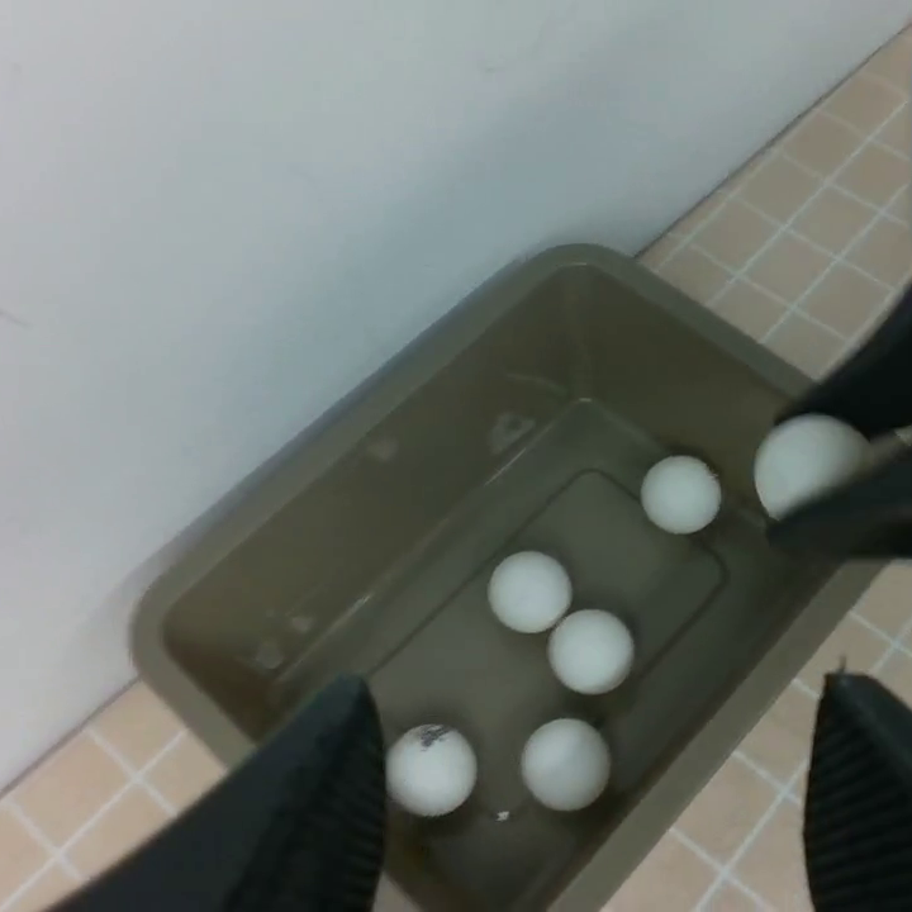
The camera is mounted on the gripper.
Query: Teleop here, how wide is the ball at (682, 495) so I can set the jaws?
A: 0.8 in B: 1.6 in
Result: B
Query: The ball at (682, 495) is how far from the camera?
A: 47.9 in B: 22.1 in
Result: B
